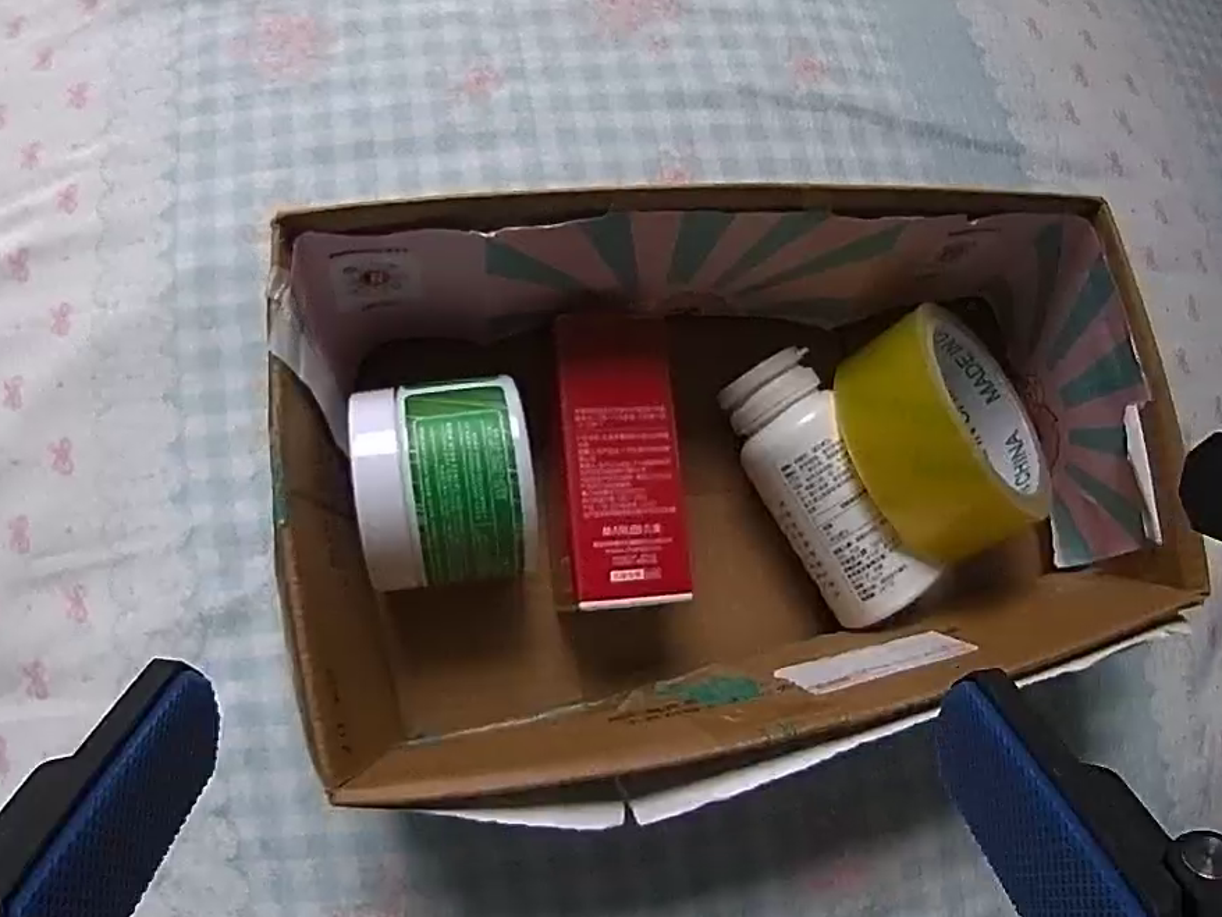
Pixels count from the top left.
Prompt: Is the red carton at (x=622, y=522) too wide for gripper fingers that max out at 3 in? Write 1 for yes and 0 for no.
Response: 0

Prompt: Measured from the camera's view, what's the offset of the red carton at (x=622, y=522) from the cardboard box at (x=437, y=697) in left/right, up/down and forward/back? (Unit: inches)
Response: 2.7 in to the right; 2.7 in up; 0.5 in back

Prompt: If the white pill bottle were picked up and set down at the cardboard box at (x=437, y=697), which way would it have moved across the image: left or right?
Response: Left

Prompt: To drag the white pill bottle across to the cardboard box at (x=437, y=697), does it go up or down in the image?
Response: Down

